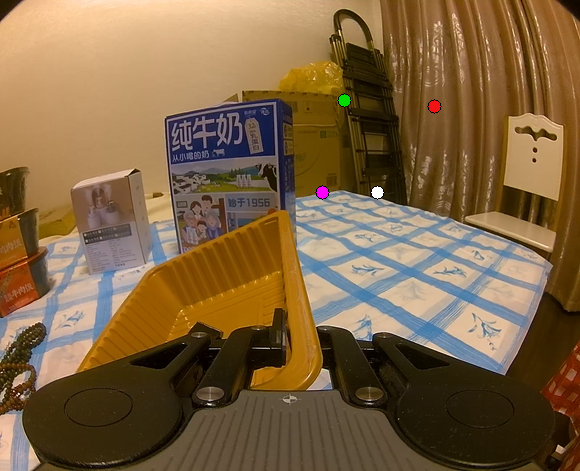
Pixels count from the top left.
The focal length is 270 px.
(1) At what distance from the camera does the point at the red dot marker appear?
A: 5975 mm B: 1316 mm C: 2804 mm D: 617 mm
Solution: B
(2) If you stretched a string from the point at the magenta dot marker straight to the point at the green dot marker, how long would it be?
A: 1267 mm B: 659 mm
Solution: B
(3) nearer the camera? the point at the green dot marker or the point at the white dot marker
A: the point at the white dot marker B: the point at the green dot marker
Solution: B
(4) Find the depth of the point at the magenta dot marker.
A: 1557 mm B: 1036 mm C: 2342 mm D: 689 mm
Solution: B
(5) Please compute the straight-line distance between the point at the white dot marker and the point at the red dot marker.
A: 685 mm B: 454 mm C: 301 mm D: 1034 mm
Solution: A
